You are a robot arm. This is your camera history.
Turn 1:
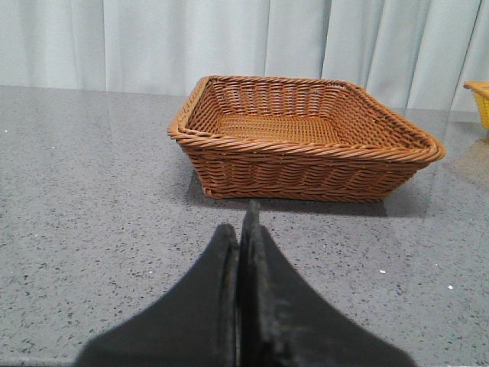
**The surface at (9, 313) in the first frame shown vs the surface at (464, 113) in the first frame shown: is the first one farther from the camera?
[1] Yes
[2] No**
[2]

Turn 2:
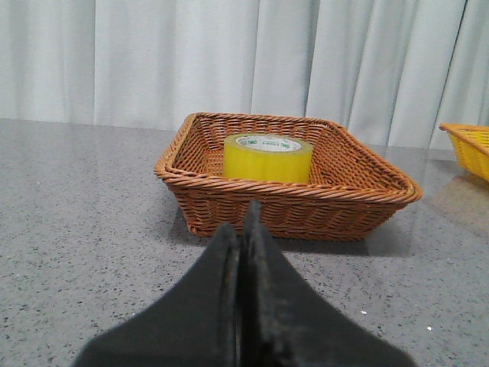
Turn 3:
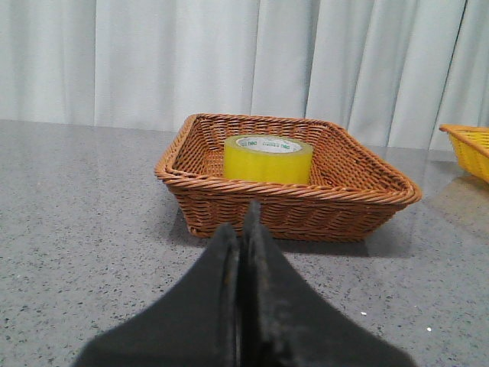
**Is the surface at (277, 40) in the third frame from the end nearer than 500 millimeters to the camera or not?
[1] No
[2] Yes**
[1]

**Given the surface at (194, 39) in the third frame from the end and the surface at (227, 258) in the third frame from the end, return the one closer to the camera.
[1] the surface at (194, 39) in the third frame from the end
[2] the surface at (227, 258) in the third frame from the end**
[2]

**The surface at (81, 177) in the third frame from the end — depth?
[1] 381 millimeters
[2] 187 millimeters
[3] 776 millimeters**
[1]

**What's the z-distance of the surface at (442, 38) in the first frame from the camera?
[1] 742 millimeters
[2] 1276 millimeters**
[1]

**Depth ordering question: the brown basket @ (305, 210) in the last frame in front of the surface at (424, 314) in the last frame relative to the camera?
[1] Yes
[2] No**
[2]

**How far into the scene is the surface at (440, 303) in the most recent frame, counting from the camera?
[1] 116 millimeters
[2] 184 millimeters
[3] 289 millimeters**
[3]

